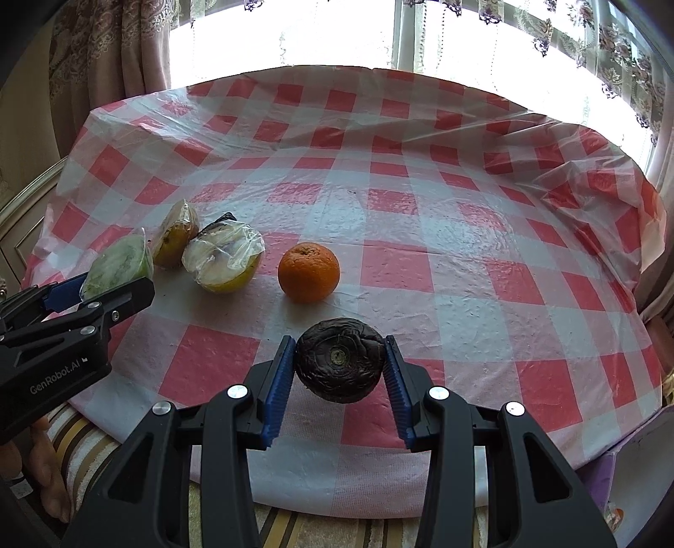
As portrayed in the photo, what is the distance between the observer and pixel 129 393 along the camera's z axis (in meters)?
0.114

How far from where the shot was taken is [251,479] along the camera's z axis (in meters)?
0.093

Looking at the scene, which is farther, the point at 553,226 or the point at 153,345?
the point at 553,226

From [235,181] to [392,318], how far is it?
284 millimetres

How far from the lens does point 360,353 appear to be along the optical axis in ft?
0.343

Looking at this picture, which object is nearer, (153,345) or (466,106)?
(153,345)

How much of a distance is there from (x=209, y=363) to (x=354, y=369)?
0.094 metres

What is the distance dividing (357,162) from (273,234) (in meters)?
0.220

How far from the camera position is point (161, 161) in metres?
0.314

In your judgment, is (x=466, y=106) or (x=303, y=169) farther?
(x=466, y=106)

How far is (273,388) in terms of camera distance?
0.080 meters

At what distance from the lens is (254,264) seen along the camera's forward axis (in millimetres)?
165

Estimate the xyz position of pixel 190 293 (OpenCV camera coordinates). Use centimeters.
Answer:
(-11.5, 1.1, 17.7)

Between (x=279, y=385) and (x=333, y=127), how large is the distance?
47.3 centimetres

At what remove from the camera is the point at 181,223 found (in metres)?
0.166

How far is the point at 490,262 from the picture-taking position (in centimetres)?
21.2

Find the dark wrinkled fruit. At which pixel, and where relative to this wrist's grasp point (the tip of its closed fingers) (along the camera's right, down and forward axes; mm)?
[339,365], offset (-1, -1, -26)

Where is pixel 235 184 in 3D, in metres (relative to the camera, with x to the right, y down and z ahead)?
(-0.139, -0.128, 0.313)
